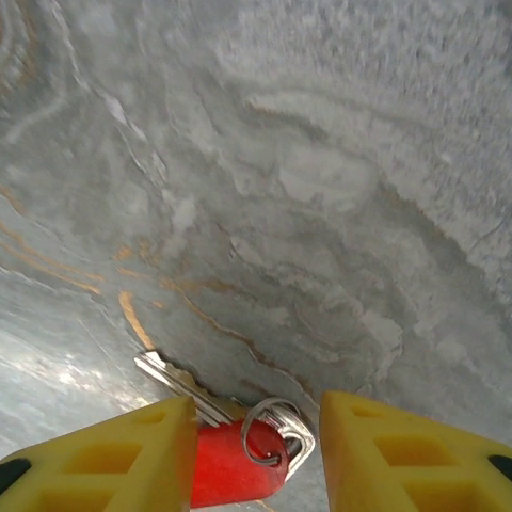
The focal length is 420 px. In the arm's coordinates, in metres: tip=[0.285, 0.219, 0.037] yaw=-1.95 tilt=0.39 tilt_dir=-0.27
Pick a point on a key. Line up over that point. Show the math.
Key: at (233, 467)
Spot straight below the gripper: (261, 383)
Error right in the image ≈ -0.007 m
Error up in the image ≈ -0.019 m
Image right, in the arm's axes = (cos(yaw), sin(yaw)) = (cos(-1.95), sin(-1.95)) = (-0.370, -0.929)
Image up, in the arm's axes = (-sin(yaw), cos(yaw)) = (0.929, -0.370)
Move = error right × image right + error up × image up = -0.007 × (-0.370, -0.929) + (-0.019) × (0.929, -0.370) = (-0.015, 0.014) m
New position = tip + move = (0.285, 0.219) + (-0.015, 0.014) = (0.270, 0.233) m
Distance to move = √((-0.015)² + 0.014²) = 0.021 m
Lined up already (within 0.02 m)? 0.021 ≥ 0.02, so no
